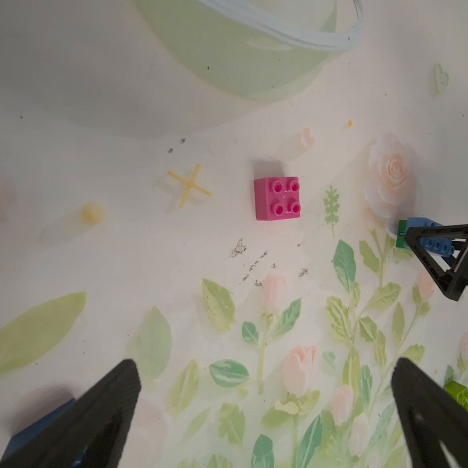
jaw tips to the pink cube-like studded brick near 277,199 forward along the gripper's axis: 5 inches
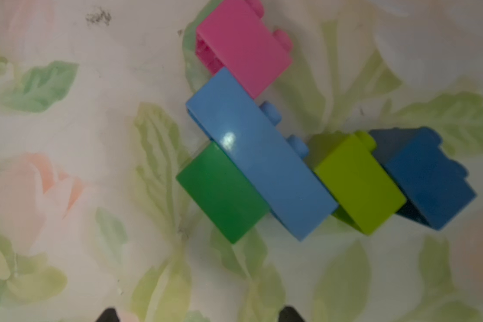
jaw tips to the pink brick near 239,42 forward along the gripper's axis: 2 inches
